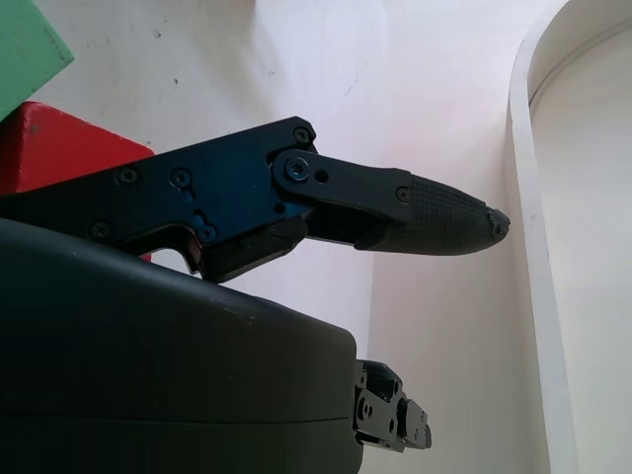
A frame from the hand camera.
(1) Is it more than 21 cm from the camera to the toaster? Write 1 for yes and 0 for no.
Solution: Not visible.
